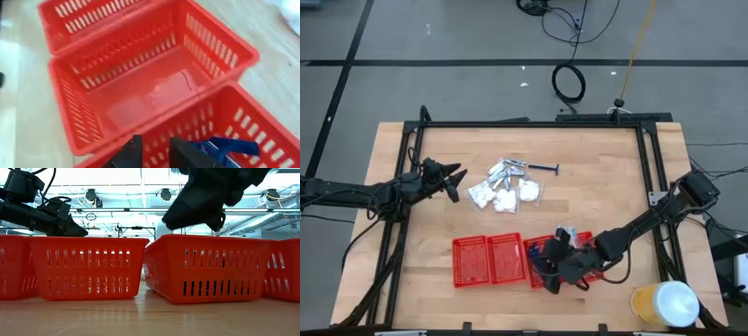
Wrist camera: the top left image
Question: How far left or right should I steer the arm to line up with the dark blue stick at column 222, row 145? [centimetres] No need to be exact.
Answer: 6 centimetres to the right or so.

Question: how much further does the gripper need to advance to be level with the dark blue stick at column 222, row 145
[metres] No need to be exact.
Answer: Looks like 0.05 metres.

